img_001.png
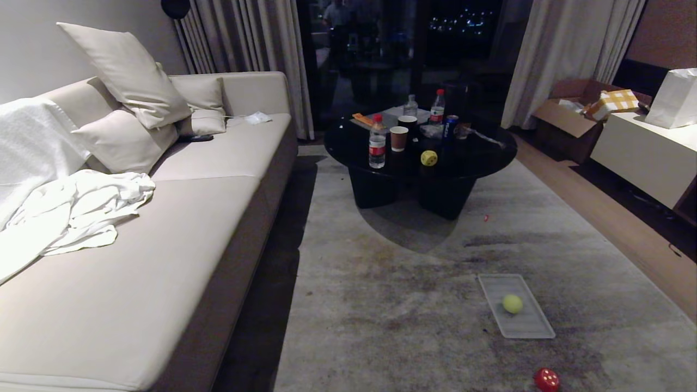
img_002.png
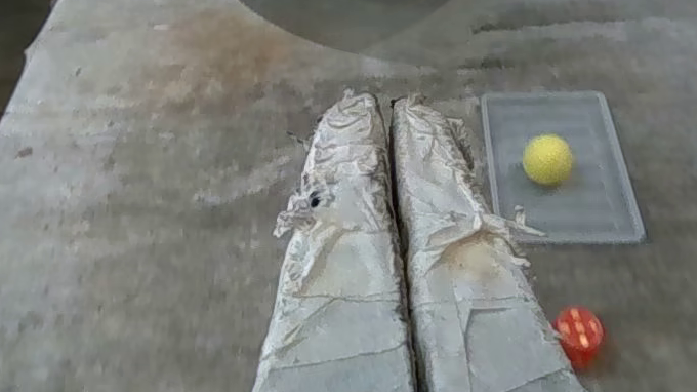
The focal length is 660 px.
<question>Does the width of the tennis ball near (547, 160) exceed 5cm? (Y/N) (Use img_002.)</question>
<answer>Y</answer>
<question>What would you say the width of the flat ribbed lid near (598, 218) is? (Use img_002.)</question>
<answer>19.0cm</answer>
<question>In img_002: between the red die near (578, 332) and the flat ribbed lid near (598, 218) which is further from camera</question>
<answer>the flat ribbed lid</answer>
